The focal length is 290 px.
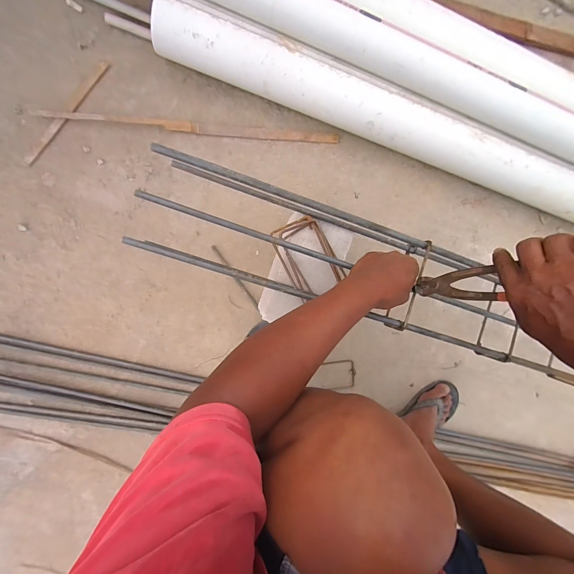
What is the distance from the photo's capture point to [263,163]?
2.242ft

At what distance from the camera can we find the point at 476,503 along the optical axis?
500 mm

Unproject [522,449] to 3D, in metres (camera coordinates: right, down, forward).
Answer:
(0.677, 0.466, 0.825)

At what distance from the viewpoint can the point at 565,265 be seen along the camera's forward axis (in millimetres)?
273

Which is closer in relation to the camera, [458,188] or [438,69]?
[438,69]

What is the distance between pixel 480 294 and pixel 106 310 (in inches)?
28.26

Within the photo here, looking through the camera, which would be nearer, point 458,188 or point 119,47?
point 119,47

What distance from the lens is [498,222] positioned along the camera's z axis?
2.554 feet

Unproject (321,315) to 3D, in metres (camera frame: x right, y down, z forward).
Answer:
(0.039, 0.032, 0.319)

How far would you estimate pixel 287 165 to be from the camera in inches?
27.11

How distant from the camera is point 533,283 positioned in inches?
11.37

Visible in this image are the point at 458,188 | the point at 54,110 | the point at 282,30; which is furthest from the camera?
the point at 458,188

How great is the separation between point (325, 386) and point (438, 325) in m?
0.345

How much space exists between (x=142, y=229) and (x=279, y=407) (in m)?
0.541

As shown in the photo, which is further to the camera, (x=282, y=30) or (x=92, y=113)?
(x=92, y=113)

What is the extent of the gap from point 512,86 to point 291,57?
1.428ft

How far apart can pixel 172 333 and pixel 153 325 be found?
0.046 meters

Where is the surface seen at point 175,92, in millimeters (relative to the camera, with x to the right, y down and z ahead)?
(-252, -437, 647)

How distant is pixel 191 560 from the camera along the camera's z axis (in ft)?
0.489

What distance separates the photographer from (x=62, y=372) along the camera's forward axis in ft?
2.147

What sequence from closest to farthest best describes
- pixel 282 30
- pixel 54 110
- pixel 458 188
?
pixel 282 30 → pixel 54 110 → pixel 458 188

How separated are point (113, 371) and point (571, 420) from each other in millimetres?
1264

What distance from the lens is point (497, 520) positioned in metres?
0.461
